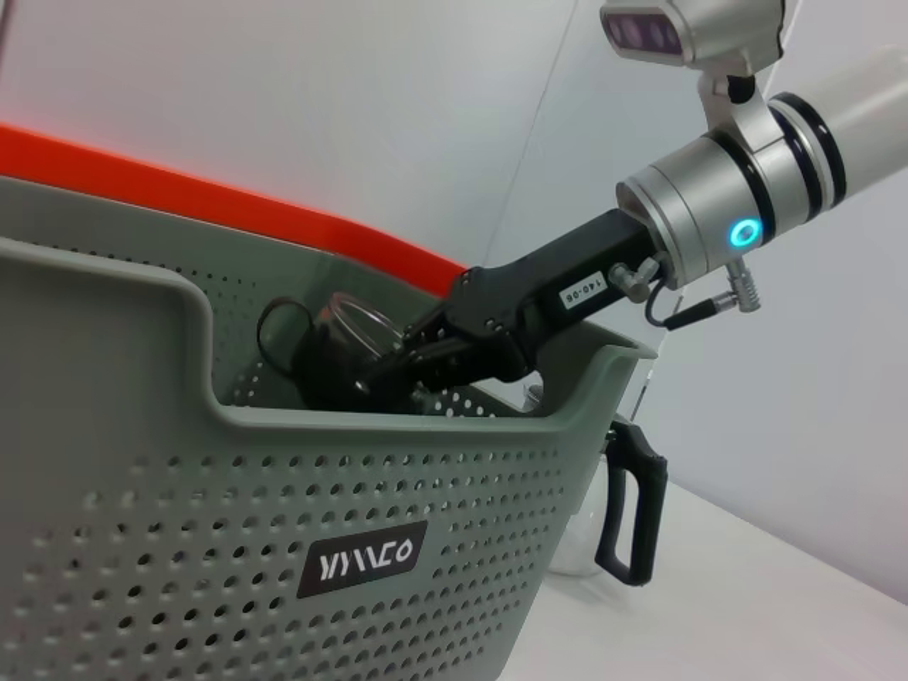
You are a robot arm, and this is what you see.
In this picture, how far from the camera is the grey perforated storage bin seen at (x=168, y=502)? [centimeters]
That's 24.6cm.
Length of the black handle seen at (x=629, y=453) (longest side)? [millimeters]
Roughly 107mm.
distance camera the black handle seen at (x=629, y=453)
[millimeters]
Its depth is about 599mm.
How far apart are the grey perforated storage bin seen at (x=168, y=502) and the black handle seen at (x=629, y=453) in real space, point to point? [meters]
Looks like 0.410m.
